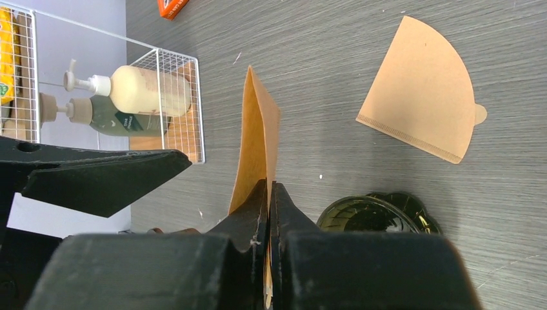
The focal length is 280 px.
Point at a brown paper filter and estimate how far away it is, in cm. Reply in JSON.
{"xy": [420, 108], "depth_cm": 28.4}
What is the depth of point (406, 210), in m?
0.274
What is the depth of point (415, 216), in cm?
27.1
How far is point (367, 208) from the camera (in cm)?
26.7
